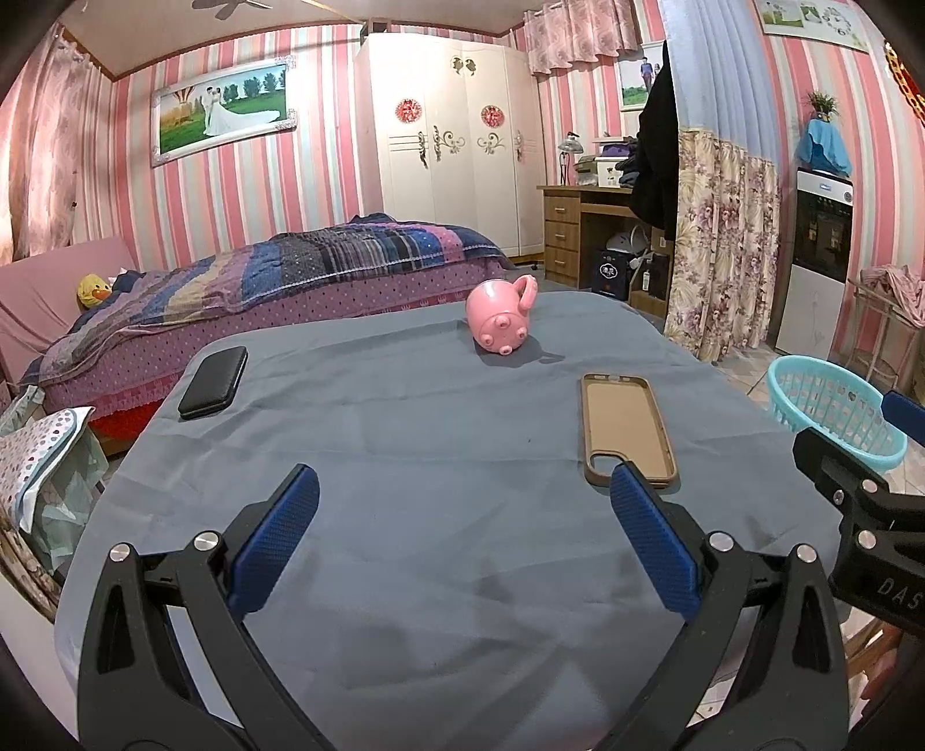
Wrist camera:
Q: To get the pink piggy bank @ x=500, y=315 over to the black case @ x=213, y=382, would it have to go right or left in the image?
A: left
Q: Pretend the robot grabs the black case @ x=213, y=382 and brings it to the brown phone case @ x=628, y=428. Does the gripper carry it left or right in the frame?
A: right
Q: Which way in the image, up or down, should the robot move the brown phone case @ x=628, y=428 to put it at the pink piggy bank @ x=500, y=315?
A: up
Q: is a 4 centimeters opening between the fingers wide enough for the pink piggy bank @ x=500, y=315?
A: no
